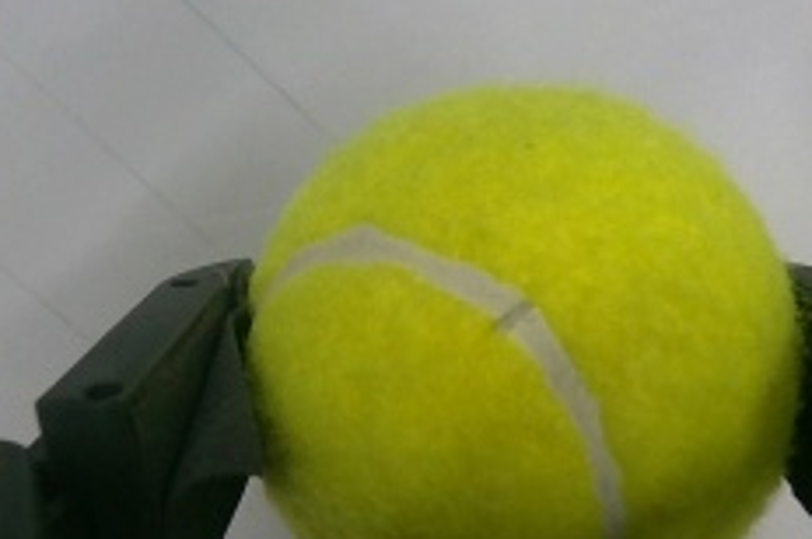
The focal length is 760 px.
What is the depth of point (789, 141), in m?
0.167
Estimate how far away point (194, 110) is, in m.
0.147
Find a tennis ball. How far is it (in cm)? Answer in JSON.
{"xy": [526, 337], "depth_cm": 6.0}
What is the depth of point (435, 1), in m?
0.152
